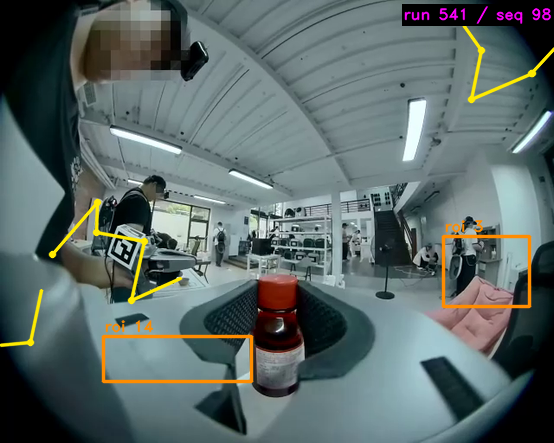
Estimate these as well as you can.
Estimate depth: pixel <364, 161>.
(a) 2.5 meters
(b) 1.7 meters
a
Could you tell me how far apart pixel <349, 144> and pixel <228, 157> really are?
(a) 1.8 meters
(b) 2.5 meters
b
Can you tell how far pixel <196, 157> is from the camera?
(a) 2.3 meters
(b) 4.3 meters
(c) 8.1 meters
a
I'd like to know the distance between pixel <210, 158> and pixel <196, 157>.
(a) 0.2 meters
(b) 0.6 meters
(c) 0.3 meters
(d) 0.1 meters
c
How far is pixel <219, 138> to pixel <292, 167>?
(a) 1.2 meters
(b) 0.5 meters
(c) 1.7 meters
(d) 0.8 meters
c
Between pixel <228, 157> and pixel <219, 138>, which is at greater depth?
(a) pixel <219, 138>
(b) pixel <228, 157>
b
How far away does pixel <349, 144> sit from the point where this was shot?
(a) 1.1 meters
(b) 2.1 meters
b
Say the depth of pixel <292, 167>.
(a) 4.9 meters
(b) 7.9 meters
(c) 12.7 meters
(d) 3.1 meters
d
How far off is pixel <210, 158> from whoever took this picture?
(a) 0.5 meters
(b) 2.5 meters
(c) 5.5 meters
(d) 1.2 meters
b
